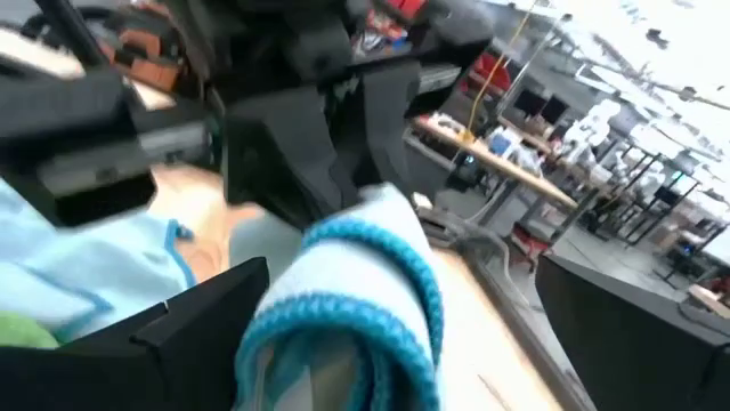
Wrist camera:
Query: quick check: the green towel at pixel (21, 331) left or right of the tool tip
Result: left
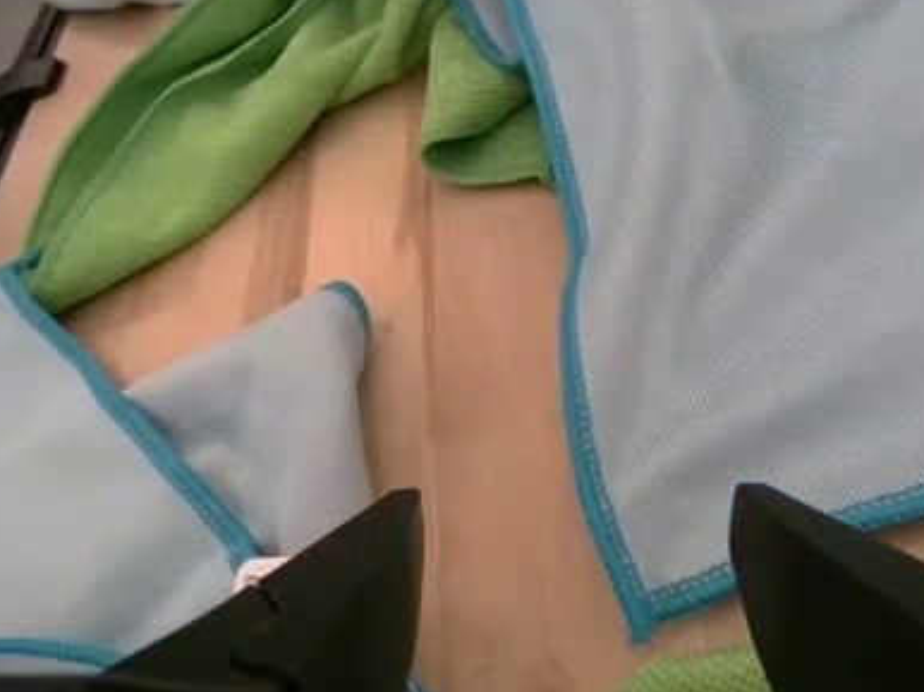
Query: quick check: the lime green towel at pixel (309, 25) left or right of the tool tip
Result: left
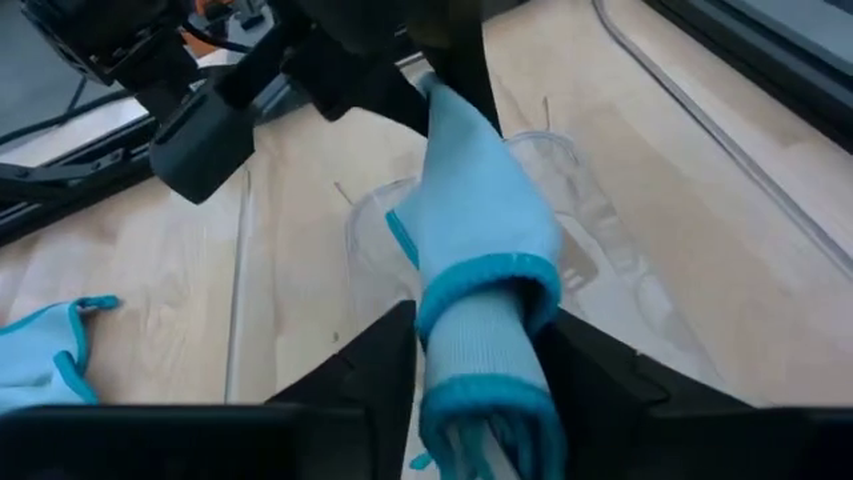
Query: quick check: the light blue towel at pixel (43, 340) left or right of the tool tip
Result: left
